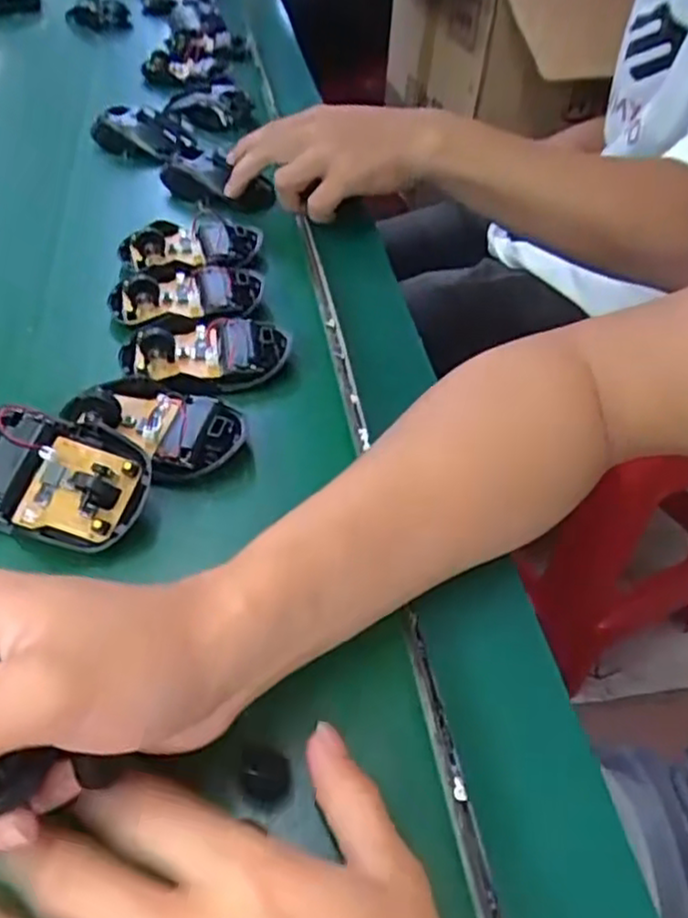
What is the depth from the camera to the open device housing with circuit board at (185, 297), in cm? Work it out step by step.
Edge pixels: (107, 302), (263, 289)
Real span across the view ~ 10.0 cm
Span in pixels = sqrt((263 - 107)**2 + (302 - 289)**2) = 157 px
Focal length ~ 720 px
Distance from the camera = focal length * real span / span in pixels = 720 * 10.0 / 157 = 45.9 cm
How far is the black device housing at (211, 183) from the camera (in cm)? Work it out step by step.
Edge pixels: (161, 171), (274, 192)
Real span across the view ~ 9.3 cm
Span in pixels = sqrt((274 - 161)**2 + (192 - 171)**2) = 115 px
Distance from the camera = focal length * real span / span in pixels = 720 * 9.3 / 115 = 58.2 cm
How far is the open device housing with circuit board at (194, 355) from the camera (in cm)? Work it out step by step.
Edge pixels: (118, 359), (291, 349)
Real span across the view ~ 10.0 cm
Span in pixels = sqrt((291 - 118)**2 + (359 - 349)**2) = 173 px
Distance from the camera = focal length * real span / span in pixels = 720 * 10.0 / 173 = 41.6 cm
